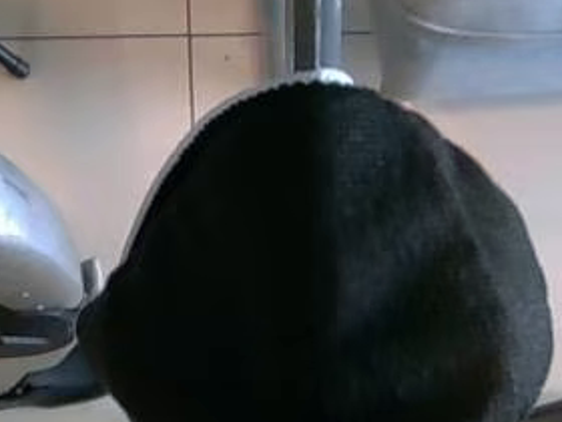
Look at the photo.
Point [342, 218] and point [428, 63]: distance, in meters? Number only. 0.744
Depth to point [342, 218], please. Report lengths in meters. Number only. 0.069
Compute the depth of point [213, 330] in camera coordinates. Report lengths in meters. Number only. 0.072
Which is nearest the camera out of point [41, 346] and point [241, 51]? point [41, 346]
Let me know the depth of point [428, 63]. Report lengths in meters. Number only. 0.787
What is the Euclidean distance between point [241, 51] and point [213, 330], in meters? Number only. 0.979
